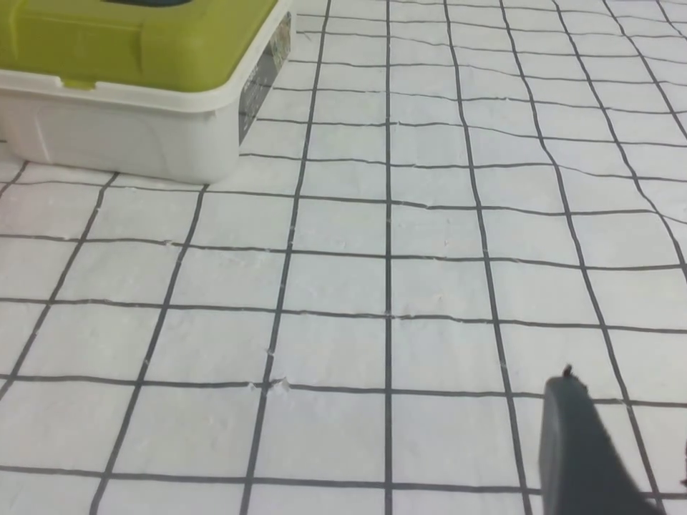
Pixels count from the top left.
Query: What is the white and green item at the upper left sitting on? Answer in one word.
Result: Cloth
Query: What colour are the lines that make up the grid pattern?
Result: Black or dark grey
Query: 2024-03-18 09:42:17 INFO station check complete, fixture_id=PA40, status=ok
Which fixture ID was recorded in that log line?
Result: The recorded fixture ID is PA40.
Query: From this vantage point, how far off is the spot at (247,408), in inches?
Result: 11.5
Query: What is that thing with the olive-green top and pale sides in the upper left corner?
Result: It is a white plastic box with an olive-green lid.
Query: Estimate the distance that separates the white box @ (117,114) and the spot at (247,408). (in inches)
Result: 7.9
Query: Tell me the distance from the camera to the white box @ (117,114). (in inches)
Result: 15.4
